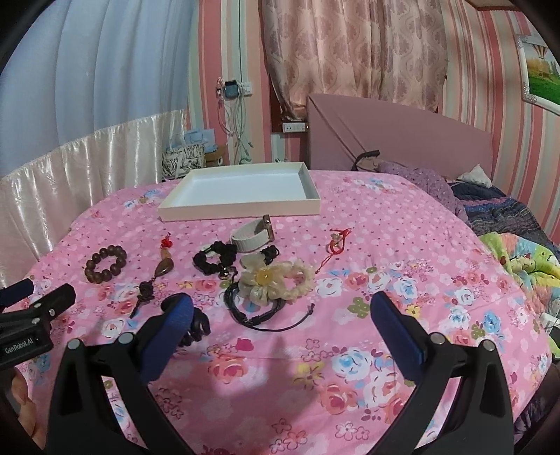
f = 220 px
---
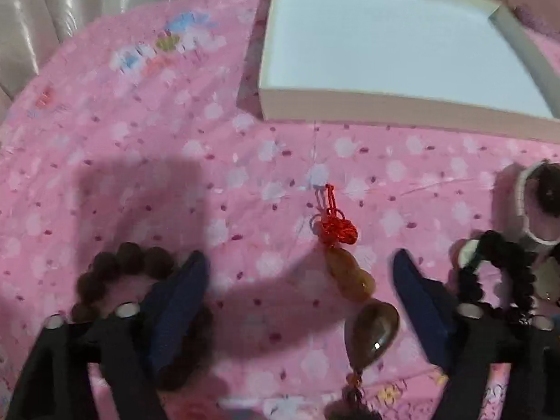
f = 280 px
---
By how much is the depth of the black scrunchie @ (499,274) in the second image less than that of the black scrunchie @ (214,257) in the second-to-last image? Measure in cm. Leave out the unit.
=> 17.8
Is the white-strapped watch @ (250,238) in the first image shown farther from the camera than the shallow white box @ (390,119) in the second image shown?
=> yes
